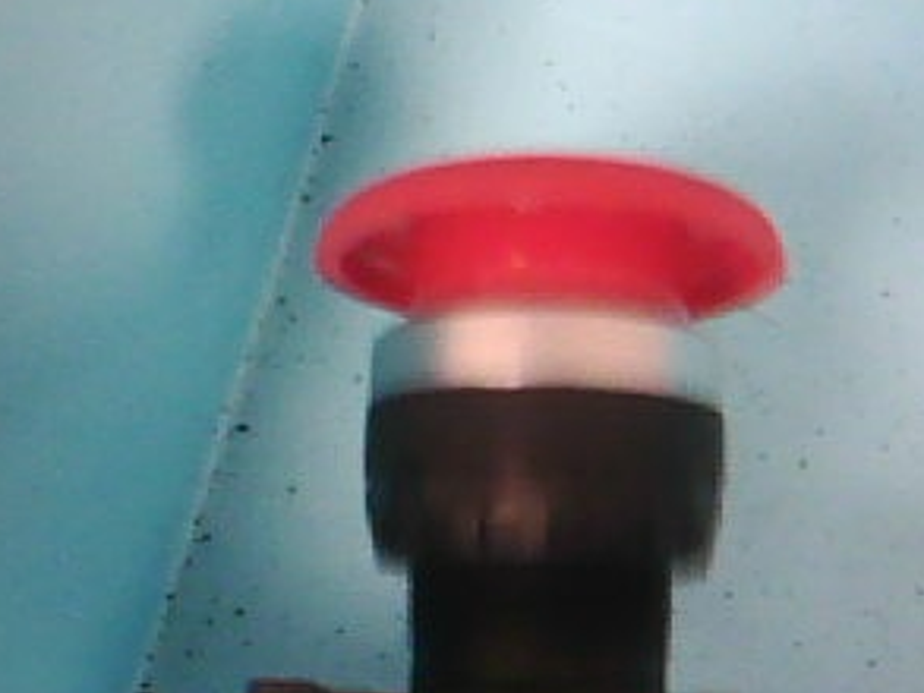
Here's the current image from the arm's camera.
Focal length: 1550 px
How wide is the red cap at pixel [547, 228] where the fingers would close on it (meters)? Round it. roughly 0.01 meters
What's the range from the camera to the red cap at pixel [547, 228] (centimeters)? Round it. I'd say 12 centimeters.
